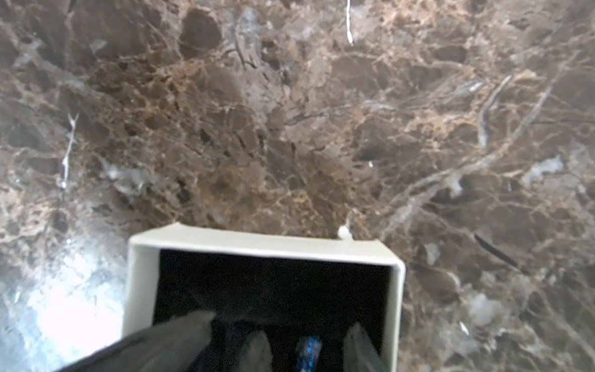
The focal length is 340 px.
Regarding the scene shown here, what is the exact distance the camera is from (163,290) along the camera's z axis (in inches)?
4.88

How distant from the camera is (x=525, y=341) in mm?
120

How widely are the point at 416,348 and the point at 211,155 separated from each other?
9.5 centimetres

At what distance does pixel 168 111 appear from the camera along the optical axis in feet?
0.403

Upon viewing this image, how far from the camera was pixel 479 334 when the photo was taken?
0.395 feet

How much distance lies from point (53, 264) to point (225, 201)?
66 millimetres

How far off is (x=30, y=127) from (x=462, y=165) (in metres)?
0.157

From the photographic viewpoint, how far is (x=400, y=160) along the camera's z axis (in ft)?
0.392

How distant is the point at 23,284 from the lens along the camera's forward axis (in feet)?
0.418

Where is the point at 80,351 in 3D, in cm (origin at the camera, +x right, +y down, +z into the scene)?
(-7.6, 5.4, 12.7)

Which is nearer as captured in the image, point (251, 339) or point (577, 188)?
point (251, 339)

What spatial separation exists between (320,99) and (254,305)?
70 mm

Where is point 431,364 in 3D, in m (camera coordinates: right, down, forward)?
(0.046, 0.057, 0.122)

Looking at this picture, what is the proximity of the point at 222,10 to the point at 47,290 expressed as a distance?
11.3 cm

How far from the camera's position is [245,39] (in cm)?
12.1

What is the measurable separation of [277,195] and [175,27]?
0.068 m

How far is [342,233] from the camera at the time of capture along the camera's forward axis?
121 millimetres

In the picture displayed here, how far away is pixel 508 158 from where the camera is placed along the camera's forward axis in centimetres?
11.8

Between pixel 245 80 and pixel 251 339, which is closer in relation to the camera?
pixel 251 339

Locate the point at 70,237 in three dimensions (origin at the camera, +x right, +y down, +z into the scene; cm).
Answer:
(-8.1, 1.7, 12.6)
